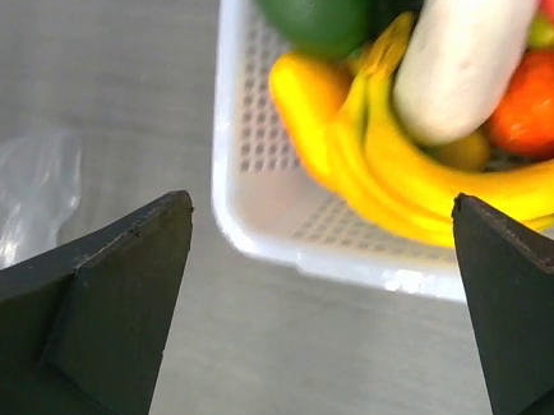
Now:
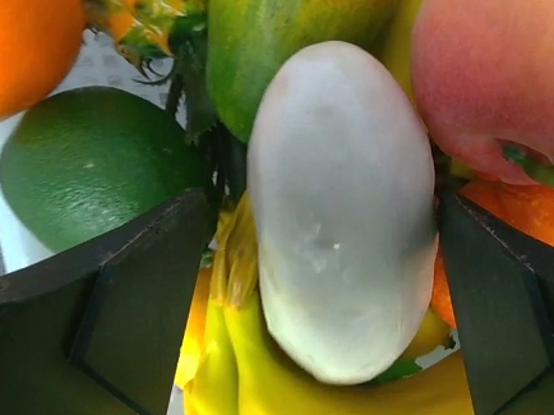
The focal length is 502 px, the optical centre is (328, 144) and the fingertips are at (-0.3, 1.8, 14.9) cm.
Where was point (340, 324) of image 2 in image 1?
[453, 74]
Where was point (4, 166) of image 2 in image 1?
out of view
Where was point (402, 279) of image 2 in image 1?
[497, 58]
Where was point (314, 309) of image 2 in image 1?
[443, 59]
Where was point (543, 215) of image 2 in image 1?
out of view
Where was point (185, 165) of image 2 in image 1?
out of view
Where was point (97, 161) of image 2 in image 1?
out of view
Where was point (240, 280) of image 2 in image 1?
[390, 59]
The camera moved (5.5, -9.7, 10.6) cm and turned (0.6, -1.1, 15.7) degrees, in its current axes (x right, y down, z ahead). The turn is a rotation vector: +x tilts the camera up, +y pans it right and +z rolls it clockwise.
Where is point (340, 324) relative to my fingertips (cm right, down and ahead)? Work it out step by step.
In image 1: (453, 74)
Lens distortion: small
With the camera's turn undone = (453, 74) rotated by (-0.6, 1.1, -15.7) degrees = (440, 46)
Disparity in y = 46 − 324 = -278 px
Pixels from centre = 46 − 144 = -98 px
Depth = (focal length × move down − pixels from centre × move ahead) ÷ disparity = (502 × (-9.7) − (-98) × 10.6) ÷ (-278) = (-4869.4 − (-1038.8)) ÷ (-278) = -3830.6 ÷ (-278) = 13.8 cm
Right of the camera = (x − centre x) × depth ÷ focal length = (340 − 328) × 13.8 ÷ 502 = 0.3 cm
Down from the camera = (y − centre y) × depth ÷ focal length = (324 − 144) × 13.8 ÷ 502 = 4.9 cm
From the fingertips = (right, down, depth) − fingertips = (0.3, 4.9, 13.8) − (-0.3, 1.8, 14.9) = (0.6, 3.1, -1.1) cm
Would the fingertips close on that exact spot? maybe
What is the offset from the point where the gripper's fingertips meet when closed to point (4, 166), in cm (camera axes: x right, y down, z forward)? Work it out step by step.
In image 1: out of view, so can't triangulate
Estimated depth ≈ 17.9 cm
Right of the camera = (x − centre x) × depth ÷ focal length = (4 − 328) × 17.9 ÷ 502 = -11.6 cm
Down from the camera = (y − centre y) × depth ÷ focal length = (166 − 144) × 17.9 ÷ 502 = 0.8 cm
From the fingertips = (right, down, depth) − fingertips = (-11.6, 0.8, 17.9) − (-0.3, 1.8, 14.9) = (-11.3, -1.0, 3.0) cm
Would the fingertips close on that exact spot? no
